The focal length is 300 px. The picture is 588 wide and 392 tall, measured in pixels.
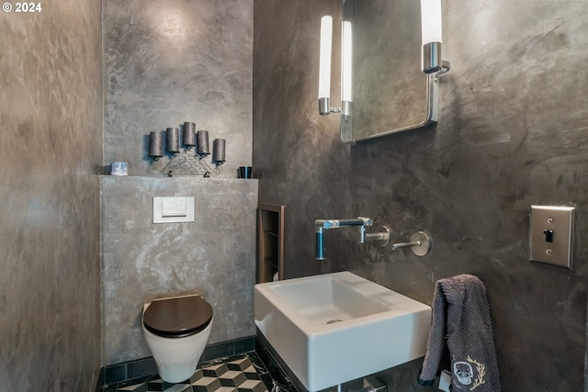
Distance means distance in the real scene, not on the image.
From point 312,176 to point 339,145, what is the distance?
0.29 meters

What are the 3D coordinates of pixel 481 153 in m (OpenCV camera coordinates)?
(0.53, -0.12, 0.84)

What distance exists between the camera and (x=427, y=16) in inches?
34.8

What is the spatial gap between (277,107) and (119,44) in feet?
4.36

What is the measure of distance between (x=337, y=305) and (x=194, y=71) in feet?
7.39

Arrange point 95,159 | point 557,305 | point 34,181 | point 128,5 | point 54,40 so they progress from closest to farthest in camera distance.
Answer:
point 557,305
point 34,181
point 54,40
point 95,159
point 128,5

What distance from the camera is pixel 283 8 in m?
2.06

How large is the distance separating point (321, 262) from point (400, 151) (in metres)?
0.80

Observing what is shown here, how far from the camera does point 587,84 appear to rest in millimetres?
632

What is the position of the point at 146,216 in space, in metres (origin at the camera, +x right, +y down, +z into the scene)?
(-1.06, 0.15, 2.15)

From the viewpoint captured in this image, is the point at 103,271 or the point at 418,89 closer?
the point at 418,89

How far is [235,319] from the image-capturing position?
2.43m

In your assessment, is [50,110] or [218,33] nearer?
[50,110]

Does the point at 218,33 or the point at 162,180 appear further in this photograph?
the point at 218,33

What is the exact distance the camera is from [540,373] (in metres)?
0.72

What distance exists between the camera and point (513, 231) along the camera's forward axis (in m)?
0.77

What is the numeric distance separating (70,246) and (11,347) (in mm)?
621

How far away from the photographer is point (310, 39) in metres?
1.73

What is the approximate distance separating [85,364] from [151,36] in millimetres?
2328

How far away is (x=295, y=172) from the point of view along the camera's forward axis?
74.7 inches

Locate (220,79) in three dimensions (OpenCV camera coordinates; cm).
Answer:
(-65, -103, 264)

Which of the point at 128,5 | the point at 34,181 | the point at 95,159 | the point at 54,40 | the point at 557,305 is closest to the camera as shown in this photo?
the point at 557,305

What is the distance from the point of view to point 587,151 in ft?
2.06
